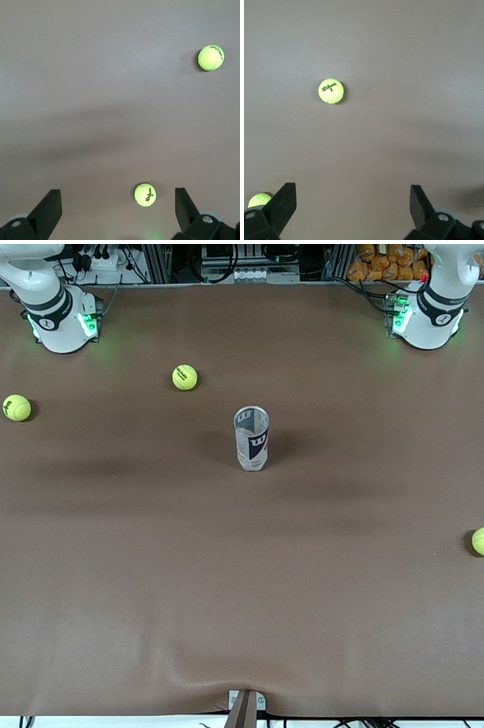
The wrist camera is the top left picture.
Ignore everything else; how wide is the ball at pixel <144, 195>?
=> I'd say 6.9 cm.
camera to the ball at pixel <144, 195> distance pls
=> Estimated at 58.9 cm.
